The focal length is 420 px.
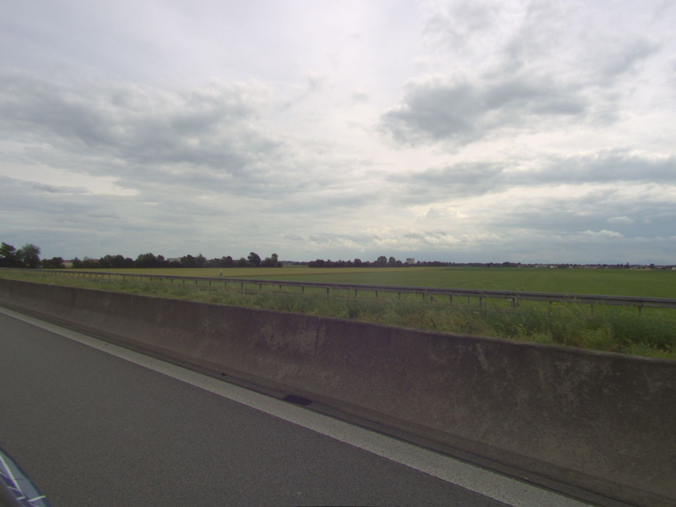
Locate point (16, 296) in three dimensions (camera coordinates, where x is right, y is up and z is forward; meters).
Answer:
(-10.54, -1.39, 13.79)

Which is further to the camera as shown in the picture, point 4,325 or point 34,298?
point 34,298

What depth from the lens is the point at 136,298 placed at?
303 inches

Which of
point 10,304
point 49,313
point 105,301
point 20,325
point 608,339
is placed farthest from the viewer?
point 10,304

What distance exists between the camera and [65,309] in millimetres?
10220

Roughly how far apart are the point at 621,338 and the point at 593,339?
20cm

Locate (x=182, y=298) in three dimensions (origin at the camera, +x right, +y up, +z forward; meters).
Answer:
(-2.77, -0.78, 7.51)

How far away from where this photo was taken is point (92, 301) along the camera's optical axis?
9.19 metres

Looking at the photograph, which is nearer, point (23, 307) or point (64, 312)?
point (64, 312)

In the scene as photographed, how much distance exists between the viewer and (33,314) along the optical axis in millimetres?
11545

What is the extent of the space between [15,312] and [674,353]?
49.5 ft

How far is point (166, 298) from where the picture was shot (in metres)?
8.10

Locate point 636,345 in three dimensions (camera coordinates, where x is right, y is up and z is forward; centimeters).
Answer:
(220, -66, 311)

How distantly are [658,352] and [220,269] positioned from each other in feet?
94.0

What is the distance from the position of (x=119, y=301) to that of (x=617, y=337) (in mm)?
8116

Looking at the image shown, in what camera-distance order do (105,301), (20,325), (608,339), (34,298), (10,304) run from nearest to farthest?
1. (608,339)
2. (105,301)
3. (20,325)
4. (34,298)
5. (10,304)

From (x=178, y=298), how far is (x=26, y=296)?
329 inches

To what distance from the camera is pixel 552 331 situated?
384 centimetres

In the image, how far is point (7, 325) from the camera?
968 cm

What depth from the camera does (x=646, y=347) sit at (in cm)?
317

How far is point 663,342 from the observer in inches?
129

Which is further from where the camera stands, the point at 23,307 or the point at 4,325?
the point at 23,307

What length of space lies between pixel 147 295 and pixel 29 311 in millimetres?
5889
